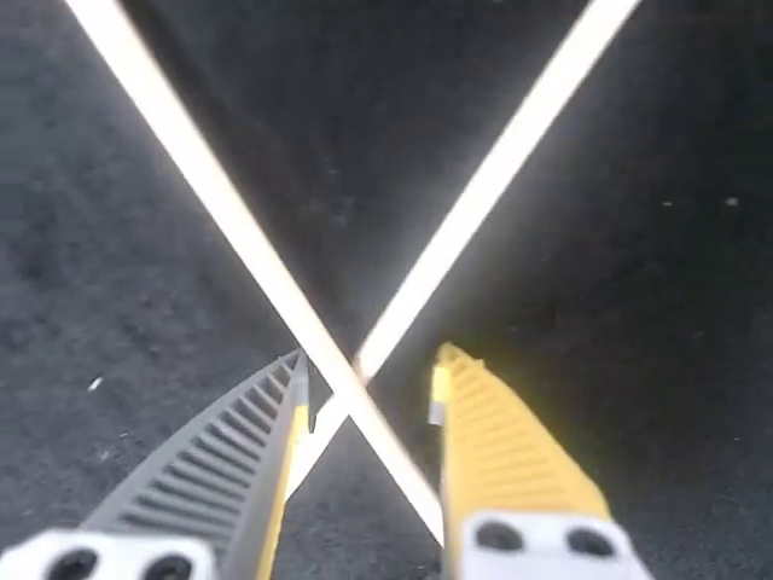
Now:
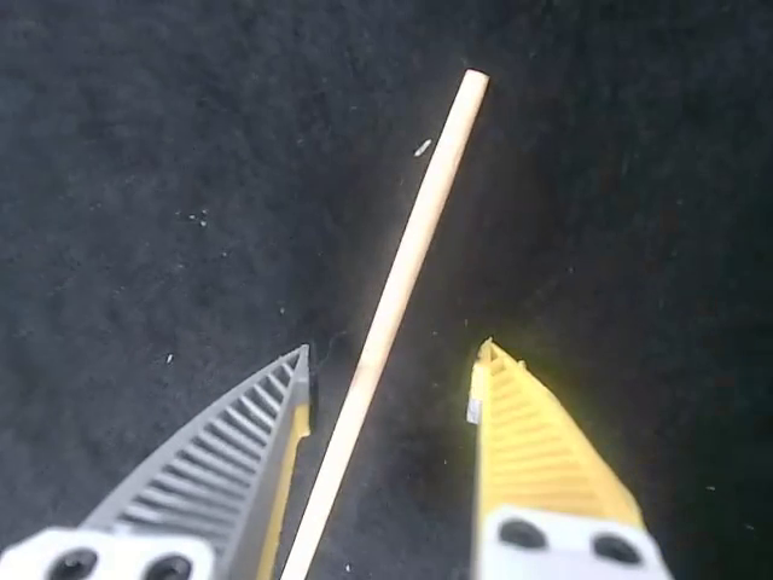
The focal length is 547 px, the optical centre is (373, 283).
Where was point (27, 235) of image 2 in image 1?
out of view
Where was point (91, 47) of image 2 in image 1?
out of view
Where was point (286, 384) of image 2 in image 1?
on the gripper
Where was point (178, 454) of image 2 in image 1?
on the gripper
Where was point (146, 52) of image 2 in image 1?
out of view
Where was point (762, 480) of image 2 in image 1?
hidden
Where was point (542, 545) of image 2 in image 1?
on the gripper
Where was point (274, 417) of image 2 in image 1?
on the gripper
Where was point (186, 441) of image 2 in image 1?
on the gripper
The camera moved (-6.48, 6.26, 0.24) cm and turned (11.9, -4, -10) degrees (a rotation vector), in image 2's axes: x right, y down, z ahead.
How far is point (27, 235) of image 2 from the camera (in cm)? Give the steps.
Same point in image 1: out of view, so can't triangulate
Depth: about 13.1 cm
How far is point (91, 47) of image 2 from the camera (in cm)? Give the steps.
Same point in image 1: out of view, so can't triangulate
Depth: about 12.0 cm
